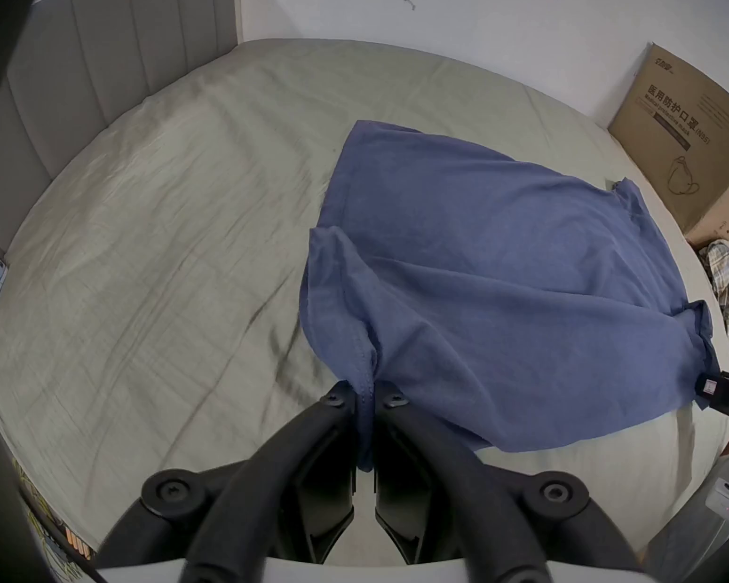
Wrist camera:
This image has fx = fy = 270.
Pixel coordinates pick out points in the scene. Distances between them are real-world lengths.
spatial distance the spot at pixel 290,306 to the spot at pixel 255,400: 6.7 centimetres.
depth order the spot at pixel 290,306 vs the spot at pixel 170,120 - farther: The spot at pixel 170,120.
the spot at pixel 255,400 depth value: 14.6 centimetres.
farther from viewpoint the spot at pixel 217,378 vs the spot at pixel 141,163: The spot at pixel 141,163.
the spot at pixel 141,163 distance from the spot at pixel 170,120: 12.0 centimetres.
